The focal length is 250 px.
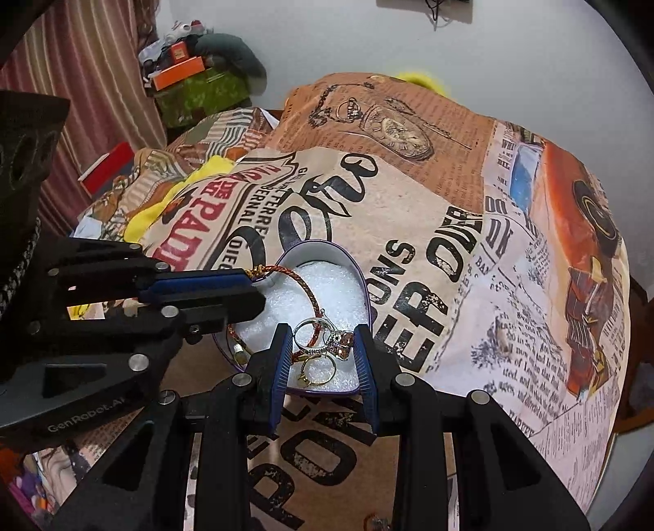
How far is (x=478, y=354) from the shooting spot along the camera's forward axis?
0.487 ft

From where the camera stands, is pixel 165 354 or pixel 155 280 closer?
pixel 165 354

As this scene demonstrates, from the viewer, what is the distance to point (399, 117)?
37.4 cm

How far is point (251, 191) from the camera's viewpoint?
0.23 meters

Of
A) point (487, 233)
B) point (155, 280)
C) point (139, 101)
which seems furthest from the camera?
point (139, 101)

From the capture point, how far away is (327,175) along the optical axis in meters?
0.27

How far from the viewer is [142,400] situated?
6.0cm

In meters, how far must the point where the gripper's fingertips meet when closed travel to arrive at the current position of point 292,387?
0.03

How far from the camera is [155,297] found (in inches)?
3.92

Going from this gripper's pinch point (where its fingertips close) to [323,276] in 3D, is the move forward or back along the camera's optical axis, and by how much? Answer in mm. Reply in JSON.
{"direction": "forward", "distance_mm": 43}

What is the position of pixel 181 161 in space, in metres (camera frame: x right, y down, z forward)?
(-0.475, -0.376, 0.725)

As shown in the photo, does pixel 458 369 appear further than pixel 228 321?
Yes

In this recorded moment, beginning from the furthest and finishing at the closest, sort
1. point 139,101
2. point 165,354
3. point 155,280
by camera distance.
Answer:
point 139,101 > point 155,280 > point 165,354

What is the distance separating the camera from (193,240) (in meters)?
0.21

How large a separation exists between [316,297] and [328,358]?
0.04 meters

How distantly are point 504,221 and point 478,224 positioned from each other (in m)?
0.05

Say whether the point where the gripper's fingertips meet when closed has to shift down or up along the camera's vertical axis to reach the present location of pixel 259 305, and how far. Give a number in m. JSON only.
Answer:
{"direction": "up", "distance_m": 0.019}

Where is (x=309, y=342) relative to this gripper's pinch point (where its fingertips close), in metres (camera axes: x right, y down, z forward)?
(-0.007, 0.007, 0.019)

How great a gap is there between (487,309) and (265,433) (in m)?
0.19

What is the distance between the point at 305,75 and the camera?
108.1 centimetres

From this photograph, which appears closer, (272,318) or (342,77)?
(272,318)

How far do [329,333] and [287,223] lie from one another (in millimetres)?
103

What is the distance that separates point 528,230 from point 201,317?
33.0cm

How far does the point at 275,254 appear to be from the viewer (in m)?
0.20

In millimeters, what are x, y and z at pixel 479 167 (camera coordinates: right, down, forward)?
(287, -184, 357)

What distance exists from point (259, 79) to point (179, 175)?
101.8cm

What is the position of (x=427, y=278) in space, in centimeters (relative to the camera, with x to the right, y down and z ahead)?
(8.2, 0.6, 17.7)
